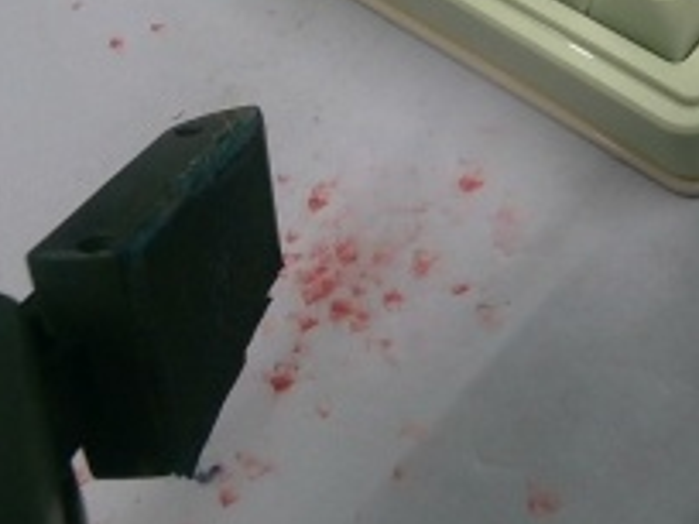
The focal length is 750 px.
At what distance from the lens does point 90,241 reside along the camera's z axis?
3.12 inches

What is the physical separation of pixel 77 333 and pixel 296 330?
0.224 feet

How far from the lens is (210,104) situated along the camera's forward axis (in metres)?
0.18

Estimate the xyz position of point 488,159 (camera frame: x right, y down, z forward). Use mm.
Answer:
(26, -20, 139)

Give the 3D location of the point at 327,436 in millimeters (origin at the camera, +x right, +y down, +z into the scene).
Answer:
(-3, 30, 135)

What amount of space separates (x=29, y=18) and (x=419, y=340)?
156 millimetres

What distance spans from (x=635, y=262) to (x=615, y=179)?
16 millimetres

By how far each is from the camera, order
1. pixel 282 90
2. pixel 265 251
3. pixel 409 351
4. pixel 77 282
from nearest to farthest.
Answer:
pixel 77 282 → pixel 265 251 → pixel 409 351 → pixel 282 90

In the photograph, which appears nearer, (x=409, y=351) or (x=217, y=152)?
(x=217, y=152)

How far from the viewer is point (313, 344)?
14.3cm

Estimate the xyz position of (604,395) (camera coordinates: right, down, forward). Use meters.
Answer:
(0.040, 0.021, 0.115)

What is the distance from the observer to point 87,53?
0.20 meters

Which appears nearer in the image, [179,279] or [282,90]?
[179,279]

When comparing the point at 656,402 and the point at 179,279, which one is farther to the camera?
the point at 656,402

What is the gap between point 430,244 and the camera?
0.14 metres

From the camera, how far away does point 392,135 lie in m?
0.15

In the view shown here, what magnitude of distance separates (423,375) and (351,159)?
4.8 centimetres

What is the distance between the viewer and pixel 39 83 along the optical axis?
20.8 centimetres

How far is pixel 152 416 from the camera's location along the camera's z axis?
82 millimetres

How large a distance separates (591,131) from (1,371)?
9.6 centimetres

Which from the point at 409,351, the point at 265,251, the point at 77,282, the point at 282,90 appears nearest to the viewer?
the point at 77,282

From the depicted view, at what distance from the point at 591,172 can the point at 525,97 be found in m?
0.02

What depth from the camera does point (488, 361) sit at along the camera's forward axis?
0.13m
